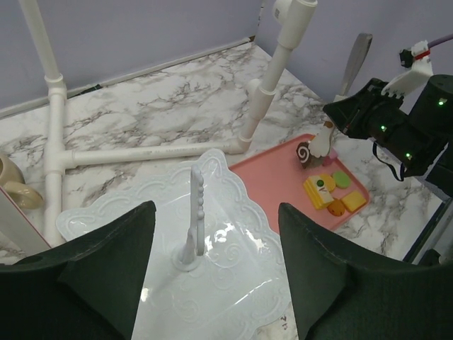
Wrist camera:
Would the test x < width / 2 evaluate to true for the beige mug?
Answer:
Yes
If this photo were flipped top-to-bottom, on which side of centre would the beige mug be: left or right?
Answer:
Left
